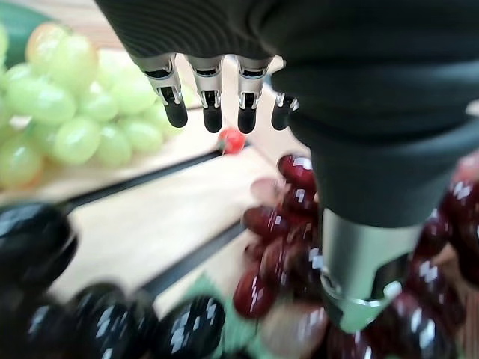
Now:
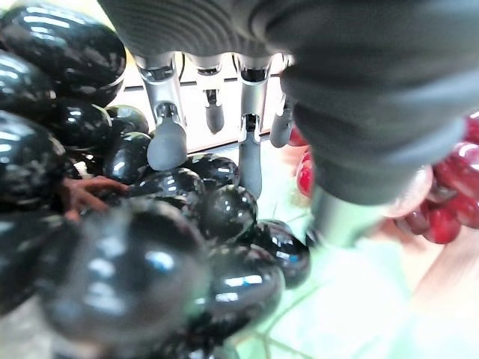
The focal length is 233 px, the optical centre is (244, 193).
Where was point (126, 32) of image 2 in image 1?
on the gripper
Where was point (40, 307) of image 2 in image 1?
out of view
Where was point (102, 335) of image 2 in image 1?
out of view
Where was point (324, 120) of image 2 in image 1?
on the gripper
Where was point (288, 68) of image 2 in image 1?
on the gripper
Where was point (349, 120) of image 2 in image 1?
on the gripper
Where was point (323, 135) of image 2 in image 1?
on the gripper
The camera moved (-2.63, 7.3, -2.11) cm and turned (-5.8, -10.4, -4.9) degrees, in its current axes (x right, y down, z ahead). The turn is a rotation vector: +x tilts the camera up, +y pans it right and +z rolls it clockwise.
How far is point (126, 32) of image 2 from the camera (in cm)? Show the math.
Match in image 1: it moves with the camera, so can't triangulate
Estimated depth ≈ 8.6 cm
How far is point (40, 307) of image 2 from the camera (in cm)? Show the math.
Match in image 1: out of view, so can't triangulate
Estimated depth ≈ 7.2 cm
